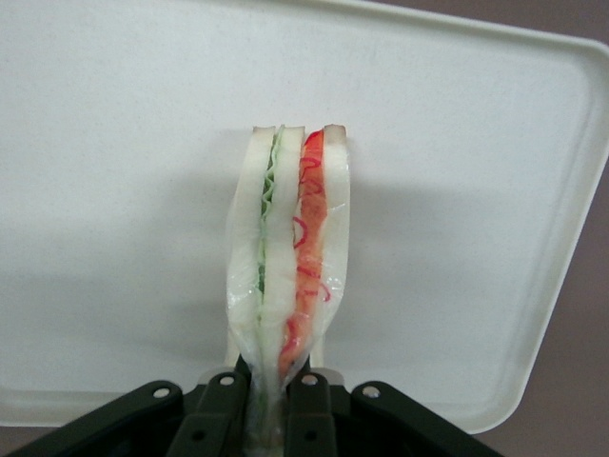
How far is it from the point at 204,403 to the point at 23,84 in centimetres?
18.8

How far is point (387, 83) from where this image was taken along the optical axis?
203 mm

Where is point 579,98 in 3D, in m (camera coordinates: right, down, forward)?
(0.160, -0.079, 0.216)

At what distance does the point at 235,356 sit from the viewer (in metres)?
0.139

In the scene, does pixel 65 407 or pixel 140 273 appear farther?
pixel 65 407

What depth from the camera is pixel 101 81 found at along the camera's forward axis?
190mm

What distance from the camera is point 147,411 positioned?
10.1 cm

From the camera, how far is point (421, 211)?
0.227 meters

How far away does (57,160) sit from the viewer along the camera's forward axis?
199 millimetres

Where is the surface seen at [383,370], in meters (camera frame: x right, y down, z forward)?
(0.054, 0.097, 0.260)

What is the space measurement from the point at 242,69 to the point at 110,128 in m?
0.077

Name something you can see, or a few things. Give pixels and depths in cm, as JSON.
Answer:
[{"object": "sandwich", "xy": [290, 247], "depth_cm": 13.4}, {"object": "tray", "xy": [115, 189], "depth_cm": 20.7}]

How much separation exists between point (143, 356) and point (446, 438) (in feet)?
0.684

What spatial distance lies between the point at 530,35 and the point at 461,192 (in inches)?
3.61

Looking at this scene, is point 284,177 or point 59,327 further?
point 59,327

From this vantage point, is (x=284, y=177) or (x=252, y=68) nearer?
(x=284, y=177)

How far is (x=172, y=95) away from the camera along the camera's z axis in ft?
0.640

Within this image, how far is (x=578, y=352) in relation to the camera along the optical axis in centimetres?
27.5
